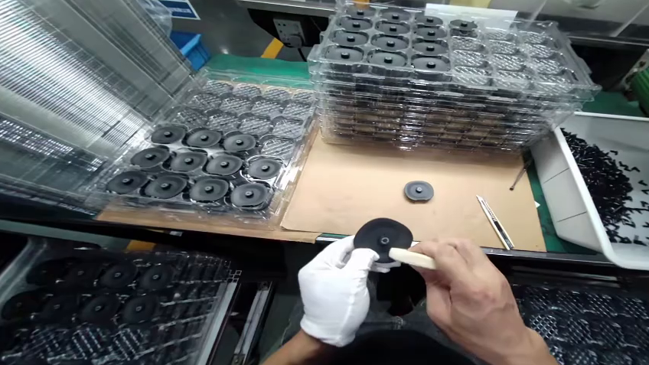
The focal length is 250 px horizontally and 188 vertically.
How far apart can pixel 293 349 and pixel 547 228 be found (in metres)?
0.513

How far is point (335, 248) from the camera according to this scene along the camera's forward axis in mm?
261

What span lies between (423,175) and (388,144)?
0.130 metres

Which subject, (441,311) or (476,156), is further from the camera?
(476,156)

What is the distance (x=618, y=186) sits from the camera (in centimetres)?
42.3

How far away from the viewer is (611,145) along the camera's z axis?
0.482m

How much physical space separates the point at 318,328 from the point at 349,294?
0.153 ft

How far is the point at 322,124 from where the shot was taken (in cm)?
56.4

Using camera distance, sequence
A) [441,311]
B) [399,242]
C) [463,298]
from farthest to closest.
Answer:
1. [399,242]
2. [441,311]
3. [463,298]

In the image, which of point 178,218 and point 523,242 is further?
point 178,218

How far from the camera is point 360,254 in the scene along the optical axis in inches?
9.86

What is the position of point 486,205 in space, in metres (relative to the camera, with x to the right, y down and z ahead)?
(0.337, 0.064, 0.451)

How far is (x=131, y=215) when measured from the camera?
0.543 meters

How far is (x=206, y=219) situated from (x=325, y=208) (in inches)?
8.74

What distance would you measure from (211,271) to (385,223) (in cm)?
56.7

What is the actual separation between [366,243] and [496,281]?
13.1 cm

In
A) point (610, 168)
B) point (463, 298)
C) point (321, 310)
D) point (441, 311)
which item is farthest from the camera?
point (610, 168)

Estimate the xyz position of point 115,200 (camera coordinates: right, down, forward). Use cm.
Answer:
(-35.8, 4.5, 54.0)

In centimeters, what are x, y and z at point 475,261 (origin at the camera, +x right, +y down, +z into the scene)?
(13.3, 9.4, 19.2)

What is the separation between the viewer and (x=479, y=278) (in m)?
0.176

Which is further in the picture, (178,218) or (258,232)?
(178,218)

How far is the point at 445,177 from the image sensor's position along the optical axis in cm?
50.5

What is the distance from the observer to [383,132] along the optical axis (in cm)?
52.6
